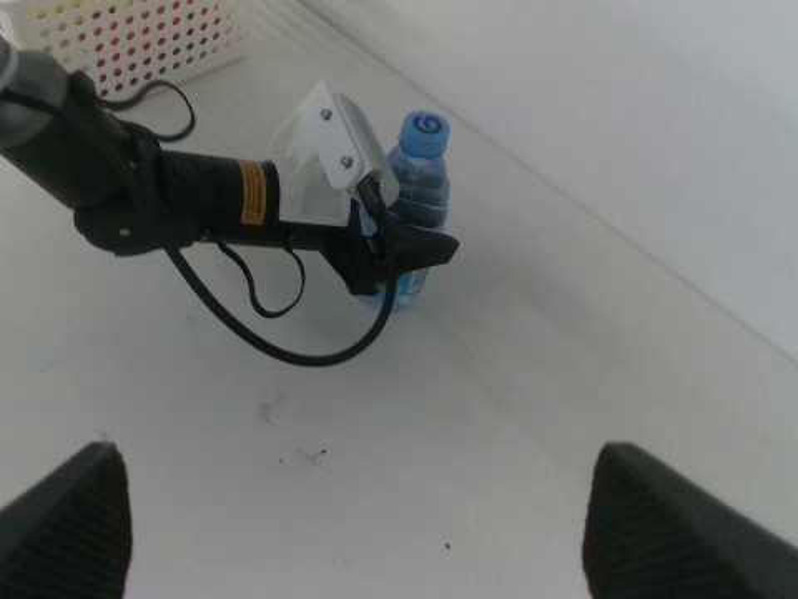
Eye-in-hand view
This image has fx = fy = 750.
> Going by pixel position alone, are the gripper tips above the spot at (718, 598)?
Yes.
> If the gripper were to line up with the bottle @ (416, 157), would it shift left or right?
Right.
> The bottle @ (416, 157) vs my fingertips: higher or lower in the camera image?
Higher.
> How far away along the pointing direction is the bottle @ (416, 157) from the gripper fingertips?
Approximately 37.5 cm.
